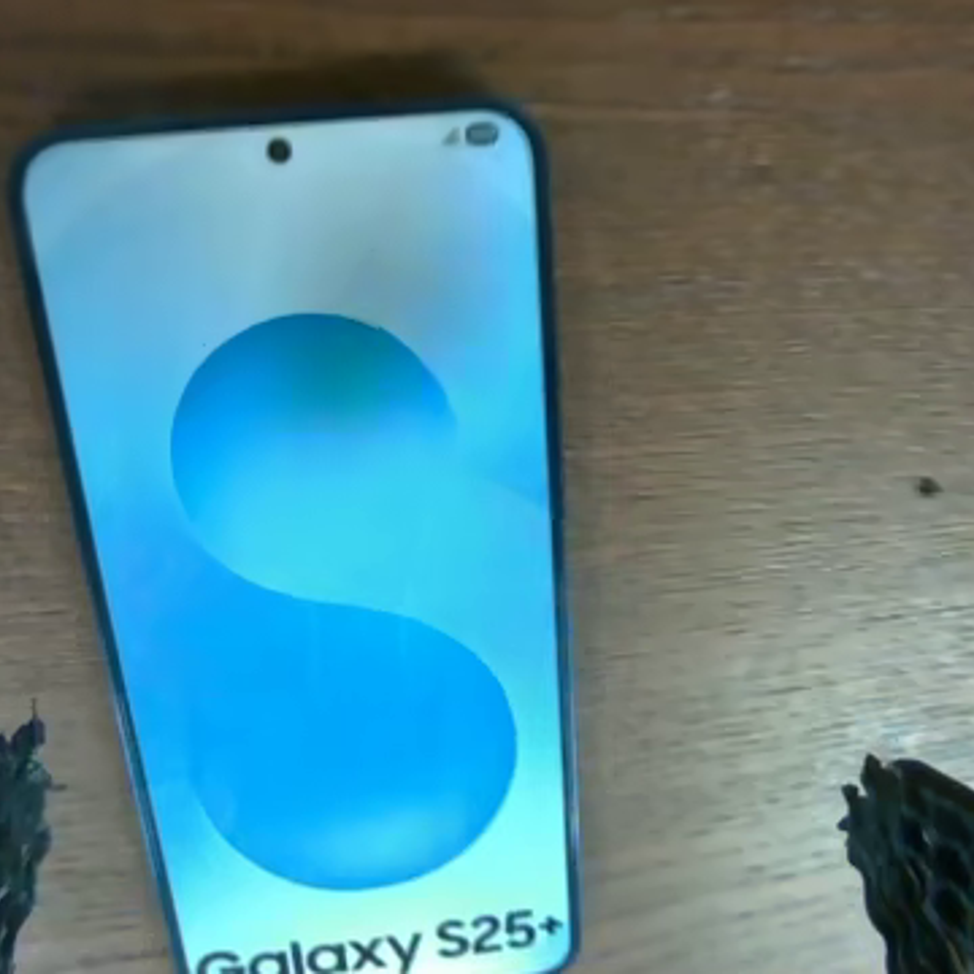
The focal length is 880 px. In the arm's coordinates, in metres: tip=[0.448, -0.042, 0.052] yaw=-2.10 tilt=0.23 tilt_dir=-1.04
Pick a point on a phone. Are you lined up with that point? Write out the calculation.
Phone: at (309, 515)
Going straight down, the gripper lands at: (425, 615)
Gap right in the picture ~ -0.018 m
Gap up in the picture ~ 0.017 m
Picture right, in the arm's axes = (cos(yaw), sin(yaw)) = (cos(-2.10), sin(-2.10)) = (-0.505, -0.863)
Picture up, in the arm's axes = (-sin(yaw), cos(yaw)) = (0.863, -0.505)
Move = gap right * picture right + gap up * picture up = -0.018 * (-0.505, -0.863) + 0.017 * (0.863, -0.505) = (0.024, 0.007) m
New position = tip + move = (0.448, -0.042) + (0.024, 0.007) = (0.472, -0.035) m
Distance to move = sqrt(0.024**2 + 0.007**2) = 0.025 m
Lined up (within 0.02 m)? 0.025 >= 0.02, so no
